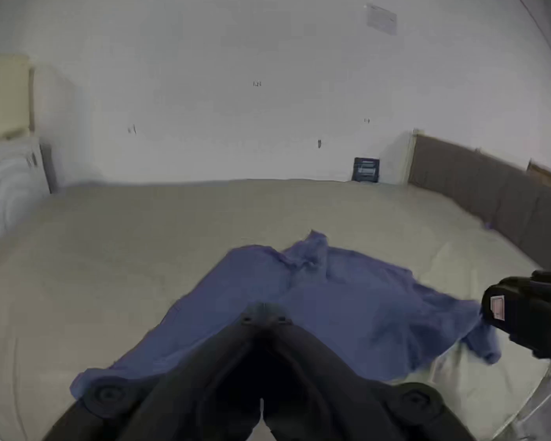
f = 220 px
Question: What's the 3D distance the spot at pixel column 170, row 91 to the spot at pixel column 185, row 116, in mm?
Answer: 150 millimetres

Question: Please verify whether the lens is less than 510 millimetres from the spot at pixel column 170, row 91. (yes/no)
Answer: No

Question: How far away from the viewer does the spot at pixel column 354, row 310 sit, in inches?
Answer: 13.3 inches

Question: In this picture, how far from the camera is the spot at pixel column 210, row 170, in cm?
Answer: 108.5 centimetres

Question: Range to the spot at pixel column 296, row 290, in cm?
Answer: 38.9 centimetres

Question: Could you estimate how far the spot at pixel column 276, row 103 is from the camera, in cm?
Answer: 98.0 centimetres

